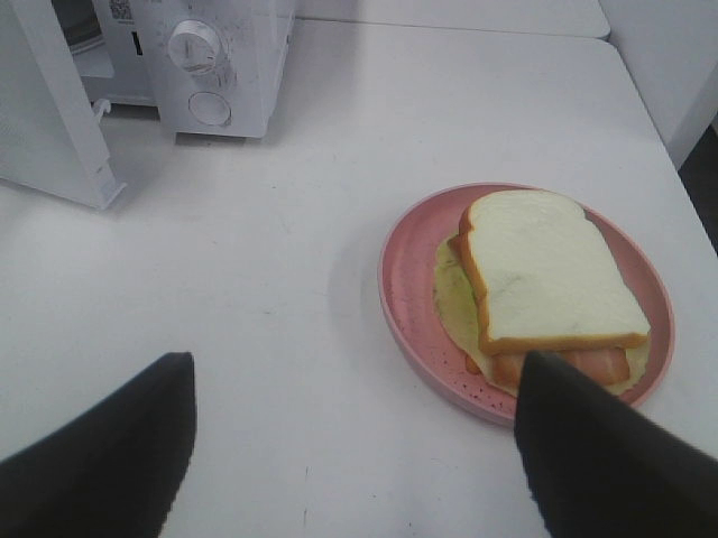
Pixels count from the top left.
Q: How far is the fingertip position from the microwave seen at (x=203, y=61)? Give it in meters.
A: 0.381 meters
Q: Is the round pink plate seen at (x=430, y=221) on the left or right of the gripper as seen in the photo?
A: right
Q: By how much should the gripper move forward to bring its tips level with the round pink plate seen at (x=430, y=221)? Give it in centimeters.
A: 33.3 centimeters
